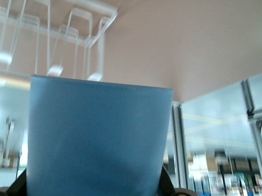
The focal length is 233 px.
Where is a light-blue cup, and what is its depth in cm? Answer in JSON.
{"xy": [97, 145], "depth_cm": 10.9}
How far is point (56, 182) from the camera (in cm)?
11.2
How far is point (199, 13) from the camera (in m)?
0.485
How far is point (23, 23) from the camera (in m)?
0.511
